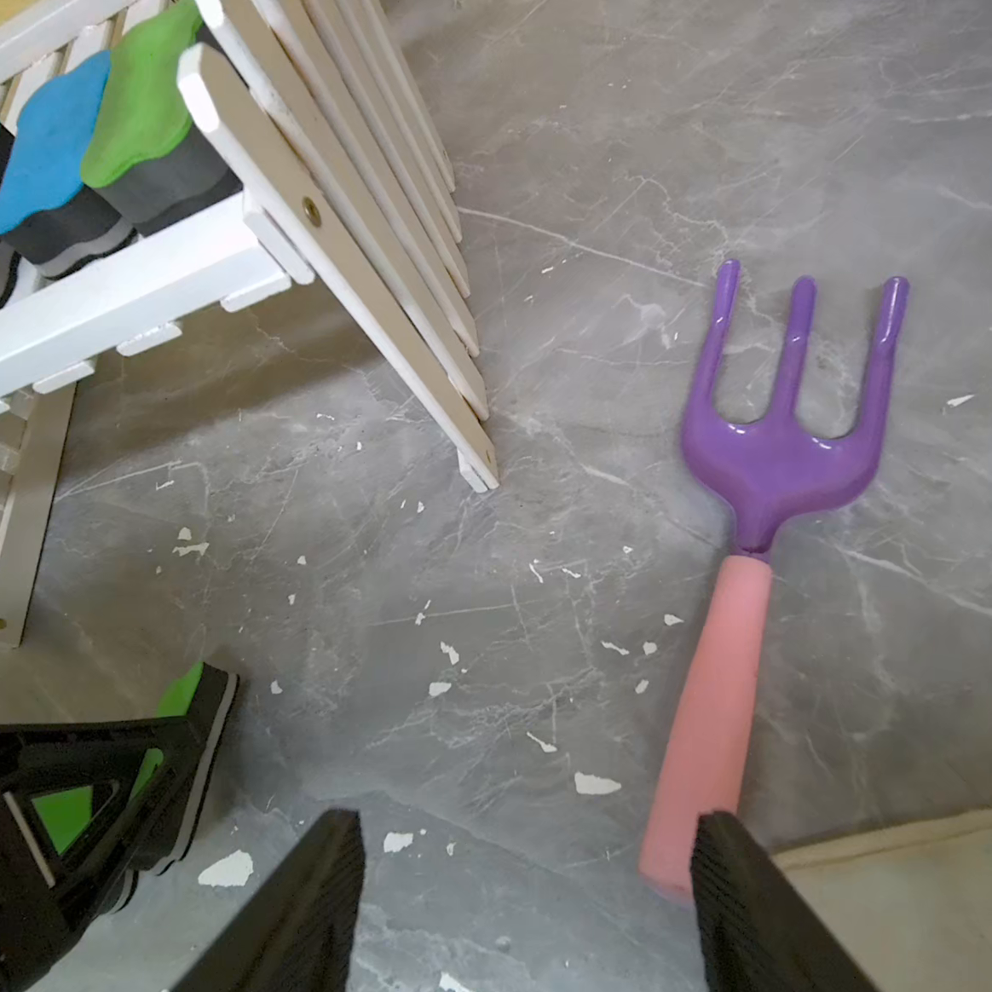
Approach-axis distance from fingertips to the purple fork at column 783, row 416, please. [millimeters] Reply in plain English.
For the fingertips to be even with the purple fork at column 783, row 416, the arm must advance 156 mm.
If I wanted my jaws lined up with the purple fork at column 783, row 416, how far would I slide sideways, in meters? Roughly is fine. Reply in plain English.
To line the gripper up with the purple fork at column 783, row 416, it needs to move 0.10 m to the right.
